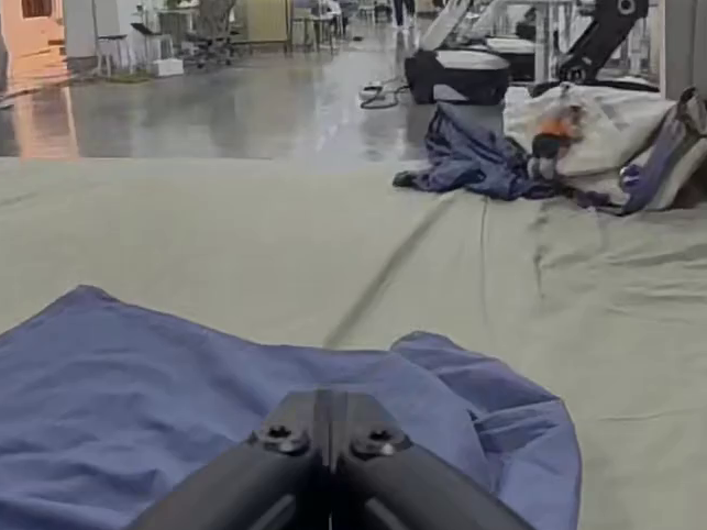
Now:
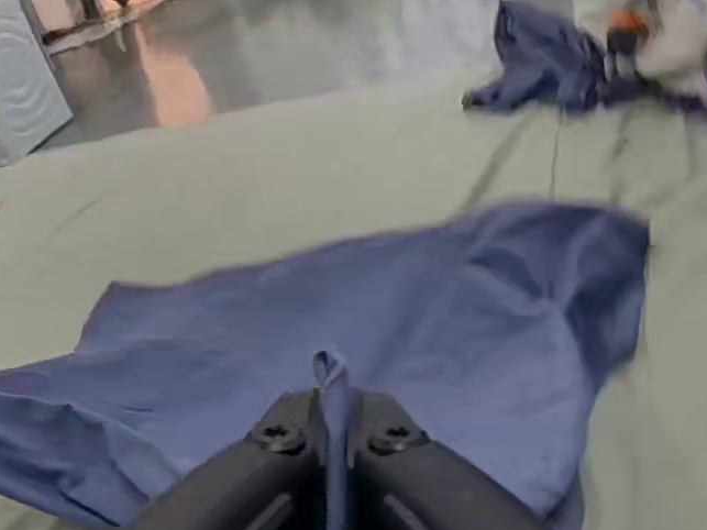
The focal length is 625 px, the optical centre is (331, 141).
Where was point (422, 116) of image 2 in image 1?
[355, 187]
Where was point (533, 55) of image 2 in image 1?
[463, 152]
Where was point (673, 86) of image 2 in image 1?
[587, 187]
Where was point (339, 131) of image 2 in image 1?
[272, 186]
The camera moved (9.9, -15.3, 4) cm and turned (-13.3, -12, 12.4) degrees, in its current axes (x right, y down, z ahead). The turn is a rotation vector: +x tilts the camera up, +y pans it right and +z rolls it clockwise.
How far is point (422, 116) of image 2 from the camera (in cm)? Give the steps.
In image 1: (355, 187)
Lens distortion: small
Without the rotation = (355, 187) rotated by (13.3, 12, -12.4) degrees = (483, 20)
Parallax in y = 20 - 116 = -96 px
Pixels from centre = 20 - 141 = -121 px
Depth = (focal length × move down - pixels from centre × move ahead) / parallax = (625 × (-15.3) - (-121) × 4) / (-96) = (-9562.5 - (-484)) / (-96) = -9078.5 / (-96) = 94.6 cm
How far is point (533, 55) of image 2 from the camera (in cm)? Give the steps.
In image 1: (463, 152)
Lens distortion: too large to triangulate
Depth by eye ≈ 91.1 cm
